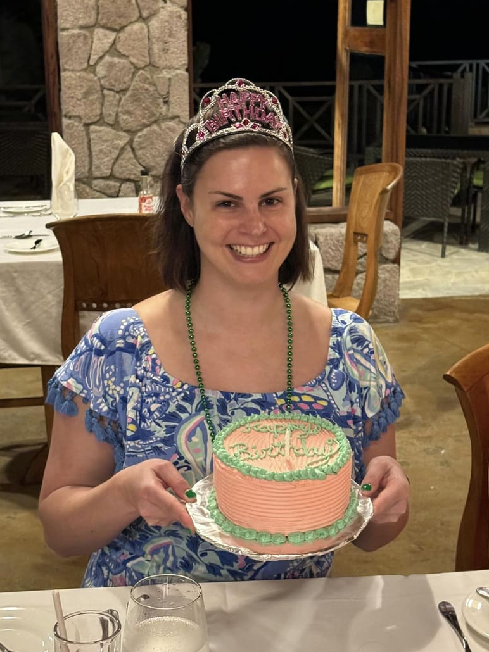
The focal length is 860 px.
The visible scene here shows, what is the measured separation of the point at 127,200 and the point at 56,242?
1.38 m

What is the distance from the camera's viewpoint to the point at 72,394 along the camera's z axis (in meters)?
1.44

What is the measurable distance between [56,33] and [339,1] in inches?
66.1

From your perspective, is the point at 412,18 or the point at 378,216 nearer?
the point at 378,216

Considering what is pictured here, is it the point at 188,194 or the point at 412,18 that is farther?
the point at 412,18

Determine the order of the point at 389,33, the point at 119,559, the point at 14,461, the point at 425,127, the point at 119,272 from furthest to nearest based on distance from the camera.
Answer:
the point at 425,127, the point at 389,33, the point at 14,461, the point at 119,272, the point at 119,559

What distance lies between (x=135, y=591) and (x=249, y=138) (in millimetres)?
782

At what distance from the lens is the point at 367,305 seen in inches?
147

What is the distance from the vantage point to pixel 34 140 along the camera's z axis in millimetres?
8877

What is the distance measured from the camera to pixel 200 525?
1143 millimetres

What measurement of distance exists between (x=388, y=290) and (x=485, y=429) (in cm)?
371

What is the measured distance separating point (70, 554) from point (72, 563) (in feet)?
4.54

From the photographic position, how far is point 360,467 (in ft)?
4.93

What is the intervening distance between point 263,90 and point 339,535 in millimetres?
772

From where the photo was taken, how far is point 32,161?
8844mm

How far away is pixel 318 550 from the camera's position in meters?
1.08

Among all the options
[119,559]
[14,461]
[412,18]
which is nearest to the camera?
[119,559]

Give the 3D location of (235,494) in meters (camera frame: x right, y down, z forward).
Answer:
(-0.01, 0.22, 1.11)

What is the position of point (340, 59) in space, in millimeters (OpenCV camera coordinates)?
(583, -1619, 5270)

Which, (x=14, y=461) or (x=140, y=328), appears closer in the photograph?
(x=140, y=328)

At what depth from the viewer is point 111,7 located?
186 inches

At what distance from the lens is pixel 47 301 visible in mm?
3017

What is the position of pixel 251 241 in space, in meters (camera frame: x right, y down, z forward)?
(0.01, -0.14, 1.41)
